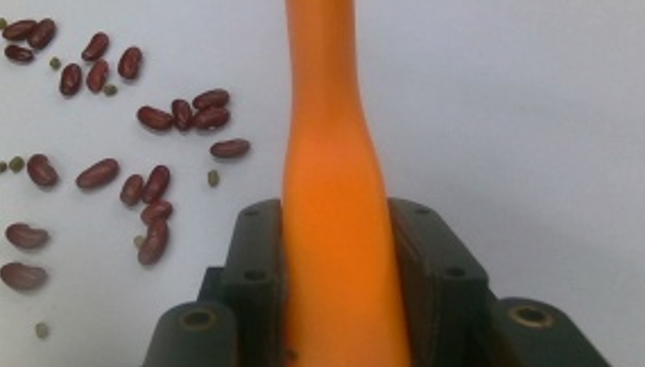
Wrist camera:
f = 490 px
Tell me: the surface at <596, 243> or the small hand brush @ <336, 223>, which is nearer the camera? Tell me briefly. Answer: The small hand brush @ <336, 223>.
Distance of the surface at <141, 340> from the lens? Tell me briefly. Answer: 15.1 cm or so.
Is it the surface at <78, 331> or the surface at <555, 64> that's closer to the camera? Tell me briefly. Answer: Should be the surface at <78, 331>.
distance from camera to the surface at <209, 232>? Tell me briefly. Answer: The depth is 17.1 cm.
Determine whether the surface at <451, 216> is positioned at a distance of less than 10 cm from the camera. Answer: no
